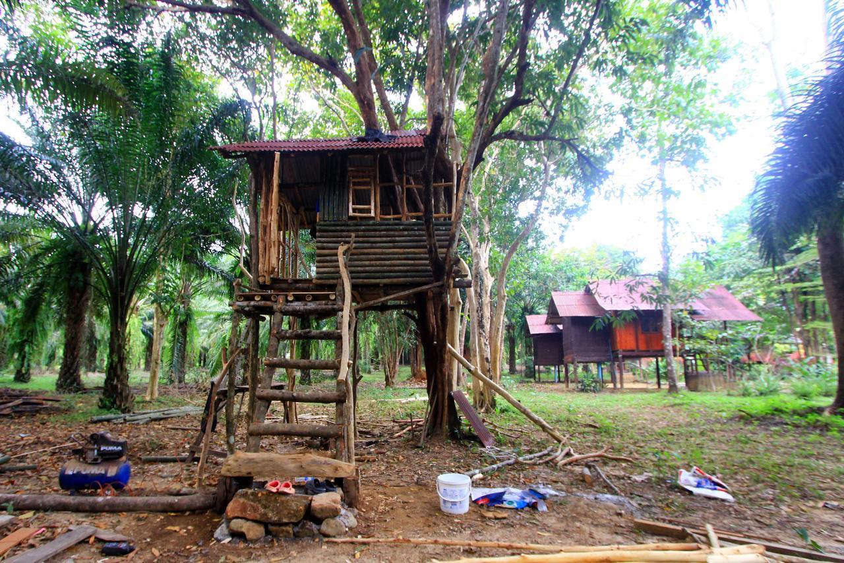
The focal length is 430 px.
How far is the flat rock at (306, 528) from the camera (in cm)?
450.8
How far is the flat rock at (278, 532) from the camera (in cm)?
447.7
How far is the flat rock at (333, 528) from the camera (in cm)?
454.3
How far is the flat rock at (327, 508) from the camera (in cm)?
457.4
